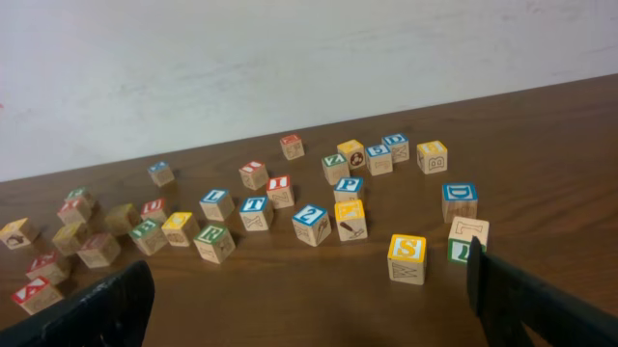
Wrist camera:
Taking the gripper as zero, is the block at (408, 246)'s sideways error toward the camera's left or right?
Right.
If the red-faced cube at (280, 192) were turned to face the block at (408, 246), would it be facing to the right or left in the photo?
Right.
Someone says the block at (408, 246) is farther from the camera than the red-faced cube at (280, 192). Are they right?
No.
